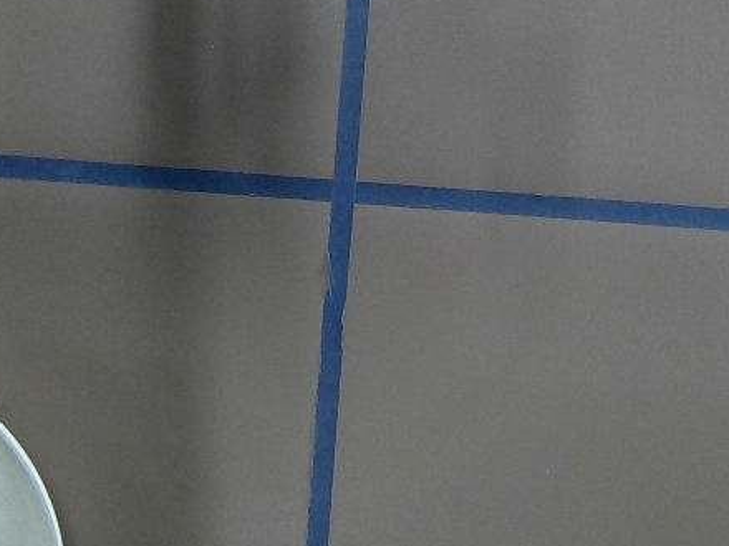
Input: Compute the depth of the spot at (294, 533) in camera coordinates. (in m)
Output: 0.346m.
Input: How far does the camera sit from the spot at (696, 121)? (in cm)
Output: 34.9cm.
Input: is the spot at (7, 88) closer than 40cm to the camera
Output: Yes.
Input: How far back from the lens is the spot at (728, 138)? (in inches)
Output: 13.8in.
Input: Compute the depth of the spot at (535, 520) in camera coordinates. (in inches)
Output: 13.9in.
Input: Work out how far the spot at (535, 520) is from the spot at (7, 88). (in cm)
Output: 30.5cm.
